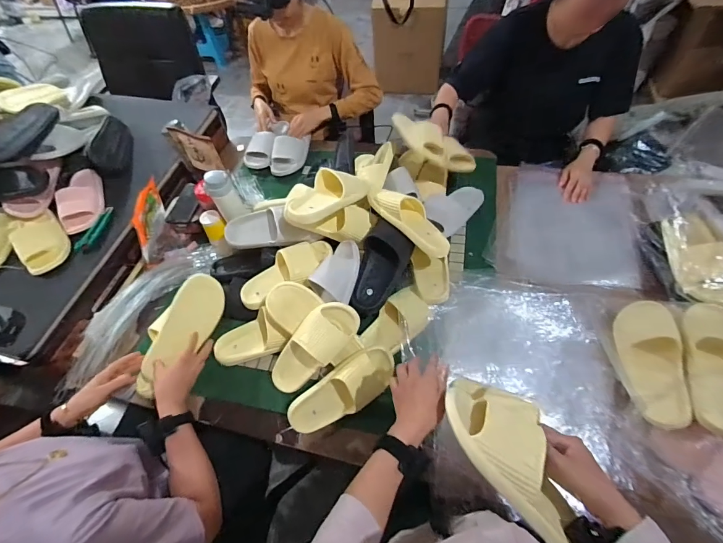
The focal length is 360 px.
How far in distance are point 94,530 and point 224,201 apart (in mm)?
663

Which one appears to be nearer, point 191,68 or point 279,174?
point 279,174

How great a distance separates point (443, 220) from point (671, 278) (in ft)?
1.623

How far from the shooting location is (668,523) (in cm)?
60.2

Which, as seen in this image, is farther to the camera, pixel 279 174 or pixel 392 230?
pixel 279 174

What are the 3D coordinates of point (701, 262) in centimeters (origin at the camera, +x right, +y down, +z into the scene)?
(66.2, -1.7, 69.3)

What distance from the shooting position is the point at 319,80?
118.6 cm

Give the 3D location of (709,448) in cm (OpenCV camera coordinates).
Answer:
(58.5, 29.7, 60.0)

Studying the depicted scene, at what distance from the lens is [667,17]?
1437 mm

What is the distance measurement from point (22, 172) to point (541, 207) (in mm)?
1406

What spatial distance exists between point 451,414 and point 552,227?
75.4cm

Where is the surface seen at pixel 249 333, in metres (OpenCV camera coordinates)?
(-0.267, 0.148, 0.850)

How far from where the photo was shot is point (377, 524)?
16.65 inches

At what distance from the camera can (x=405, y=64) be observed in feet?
6.309

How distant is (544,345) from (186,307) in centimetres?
77.2

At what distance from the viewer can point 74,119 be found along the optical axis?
102.0 centimetres

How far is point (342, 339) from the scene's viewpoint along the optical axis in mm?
716

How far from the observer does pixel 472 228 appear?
0.954 metres

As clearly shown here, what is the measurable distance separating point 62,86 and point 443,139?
1278 mm

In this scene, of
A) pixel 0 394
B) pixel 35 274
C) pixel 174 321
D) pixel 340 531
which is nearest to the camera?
pixel 340 531

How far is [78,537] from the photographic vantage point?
1.435ft

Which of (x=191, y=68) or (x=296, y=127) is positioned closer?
(x=296, y=127)

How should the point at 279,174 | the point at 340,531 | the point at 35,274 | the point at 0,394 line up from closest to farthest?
the point at 340,531 < the point at 35,274 < the point at 279,174 < the point at 0,394
